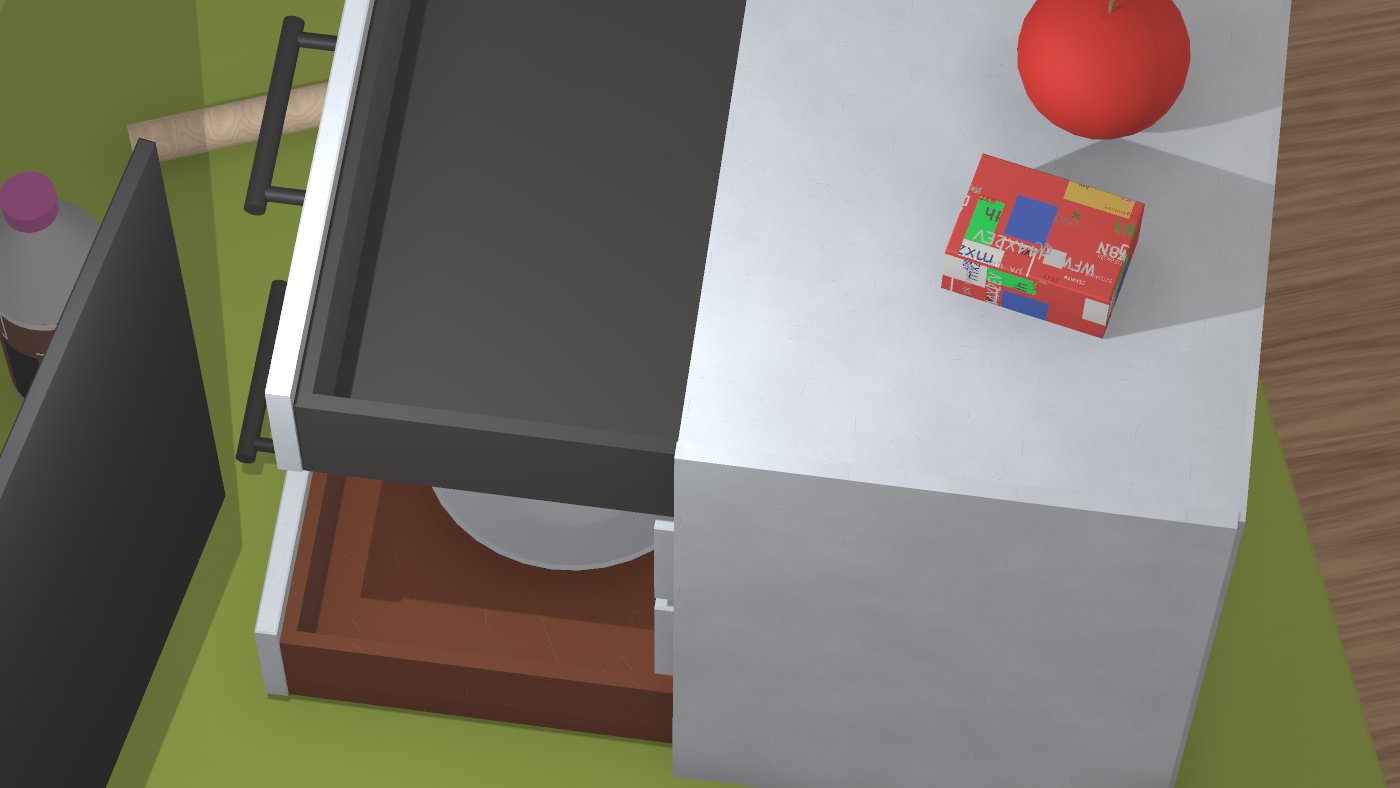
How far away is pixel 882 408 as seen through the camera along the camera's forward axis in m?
2.074

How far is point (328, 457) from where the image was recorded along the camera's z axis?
214.5cm

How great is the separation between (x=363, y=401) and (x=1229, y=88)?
447mm

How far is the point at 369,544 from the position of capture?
2451 mm

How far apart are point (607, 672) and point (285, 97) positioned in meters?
0.362

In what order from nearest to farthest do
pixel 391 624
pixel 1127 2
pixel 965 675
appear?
1. pixel 1127 2
2. pixel 965 675
3. pixel 391 624

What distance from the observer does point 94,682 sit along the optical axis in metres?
2.161

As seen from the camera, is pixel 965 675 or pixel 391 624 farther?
pixel 391 624

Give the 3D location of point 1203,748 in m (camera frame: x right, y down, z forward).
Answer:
(0.274, 0.193, 2.412)

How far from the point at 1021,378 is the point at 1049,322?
0.033 metres

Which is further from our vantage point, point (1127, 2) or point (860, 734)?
point (860, 734)

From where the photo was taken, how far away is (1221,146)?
2141mm

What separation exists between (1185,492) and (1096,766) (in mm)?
297

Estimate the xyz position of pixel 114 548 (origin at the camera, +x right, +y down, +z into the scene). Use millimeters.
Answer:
(-281, 74, 2126)

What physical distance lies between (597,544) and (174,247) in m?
0.433

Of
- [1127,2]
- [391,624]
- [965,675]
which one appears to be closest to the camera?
[1127,2]

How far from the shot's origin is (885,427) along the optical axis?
2.069m

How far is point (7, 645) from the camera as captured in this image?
6.531 ft

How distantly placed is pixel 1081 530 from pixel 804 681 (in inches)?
9.74

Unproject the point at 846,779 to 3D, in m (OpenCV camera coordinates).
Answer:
(0.078, 0.206, 2.373)

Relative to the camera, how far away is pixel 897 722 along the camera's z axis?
2.296 metres

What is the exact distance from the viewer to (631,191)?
7.320ft
